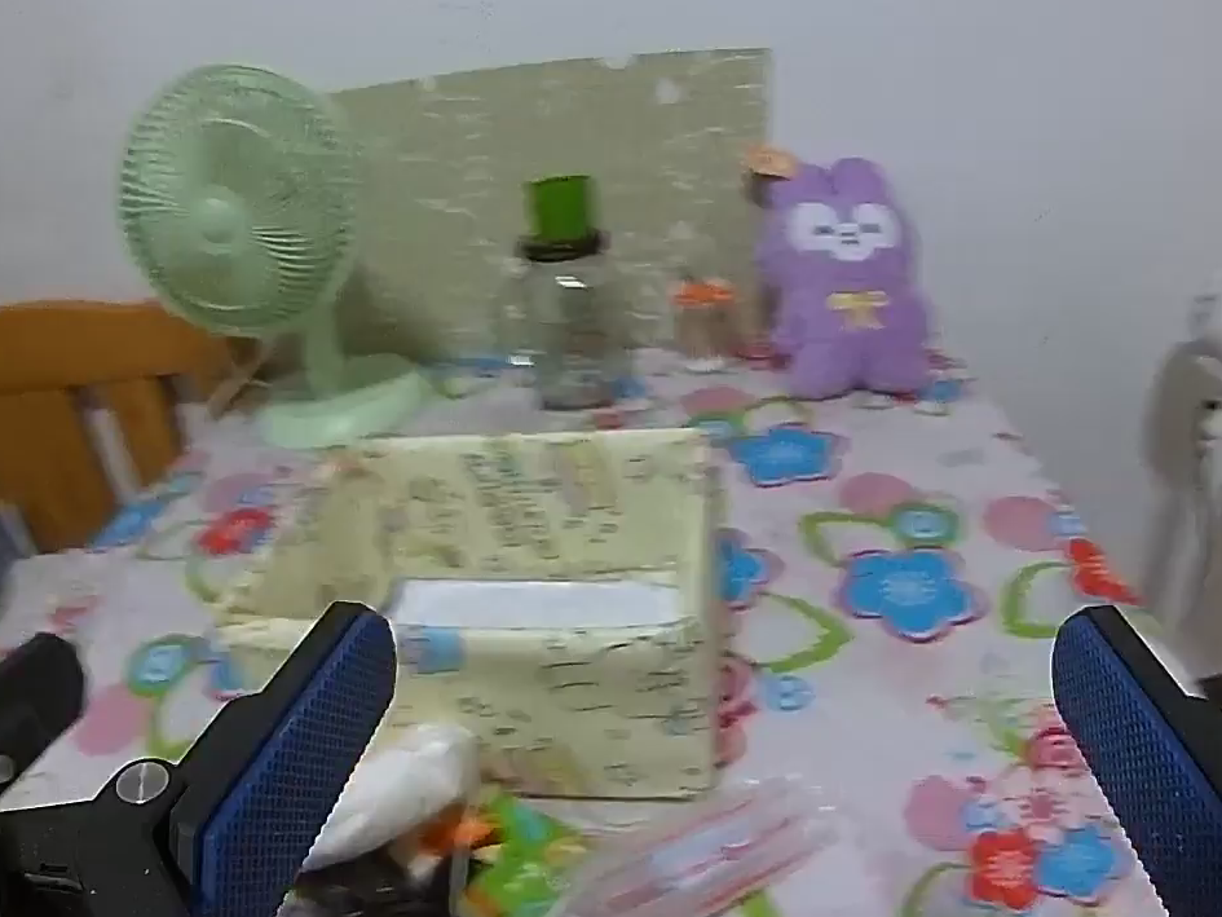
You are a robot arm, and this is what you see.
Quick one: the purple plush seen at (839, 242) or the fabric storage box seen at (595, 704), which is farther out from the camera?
Of the fabric storage box seen at (595, 704) and the purple plush seen at (839, 242), the one farther from the camera is the purple plush.
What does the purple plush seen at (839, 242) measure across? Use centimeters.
The purple plush seen at (839, 242) measures 11.6 cm across.
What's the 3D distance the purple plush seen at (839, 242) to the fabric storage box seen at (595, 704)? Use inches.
The purple plush seen at (839, 242) and the fabric storage box seen at (595, 704) sit about 18.3 in from each other.
